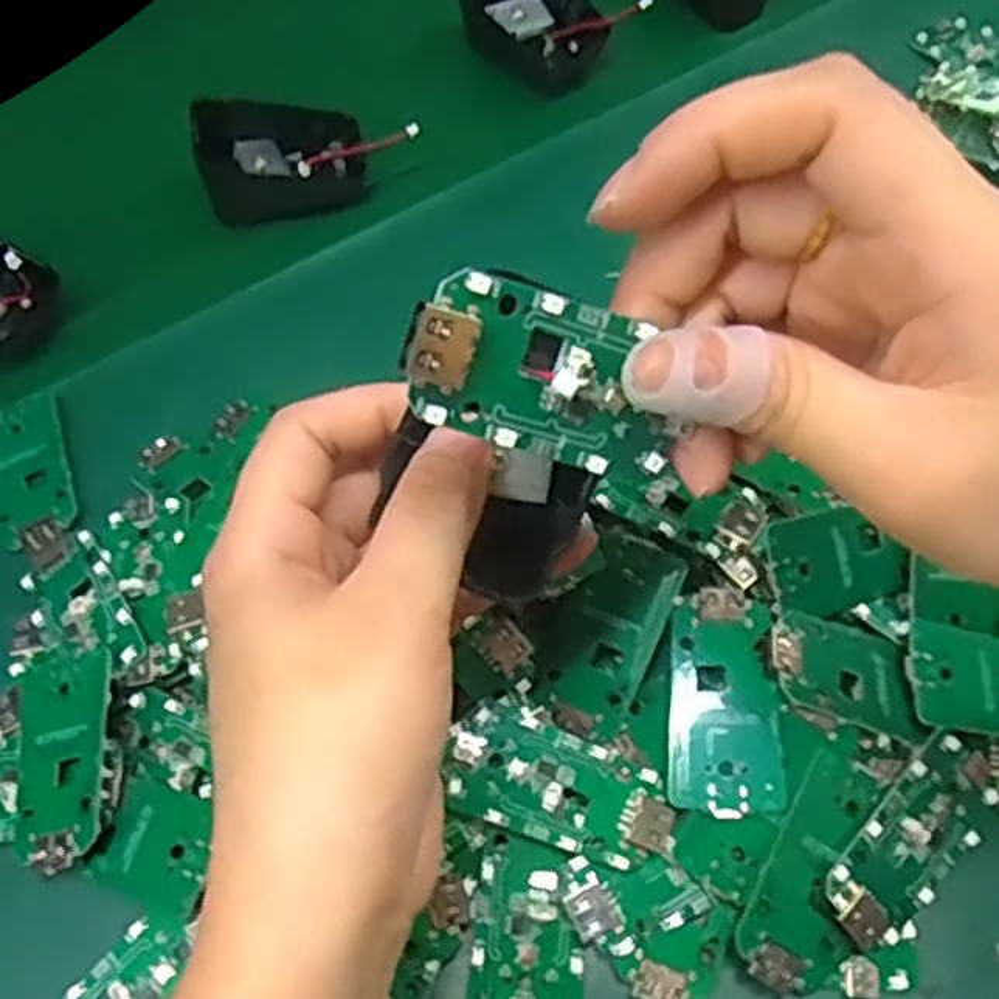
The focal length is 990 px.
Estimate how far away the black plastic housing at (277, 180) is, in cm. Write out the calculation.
Edges: (194, 162), (366, 162)
Real span ~ 7.3 cm
Span in pixels = 366 - 194 = 172 px
Distance = focal length * real span / span in pixels = 990 * 7.3 / 172 = 42.0 cm
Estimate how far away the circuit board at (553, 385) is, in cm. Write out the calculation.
Edges: (405, 341), (672, 431)
Real span ~ 5.4 cm
Span in pixels = sqrt((672 - 405)**2 + (431 - 341)**2) = 282 px
Distance = focal length * real span / span in pixels = 990 * 5.4 / 282 = 19.0 cm
